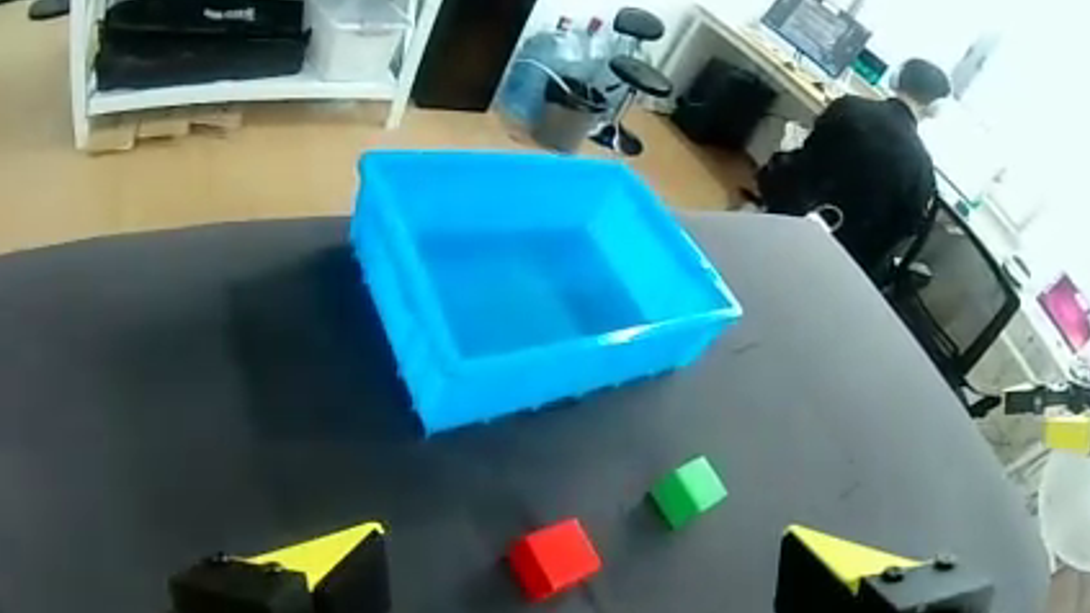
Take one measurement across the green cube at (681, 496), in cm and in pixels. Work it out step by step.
Actual size ≈ 3.9 cm
Endpoints: (660, 510), (714, 475)
Apparent size = √((714 - 660)² + (510 - 475)²) = 64 px
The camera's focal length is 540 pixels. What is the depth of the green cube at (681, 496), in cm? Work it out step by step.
Distance from the camera = focal length × actual size / apparent size = 540 × 3.9 / 64 = 32.9 cm
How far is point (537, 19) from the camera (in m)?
2.005
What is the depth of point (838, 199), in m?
1.684
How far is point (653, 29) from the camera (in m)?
2.129
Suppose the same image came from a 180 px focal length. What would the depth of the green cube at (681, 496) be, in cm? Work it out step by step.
Distance from the camera = focal length × actual size / apparent size = 180 × 3.9 / 64 = 11.0 cm
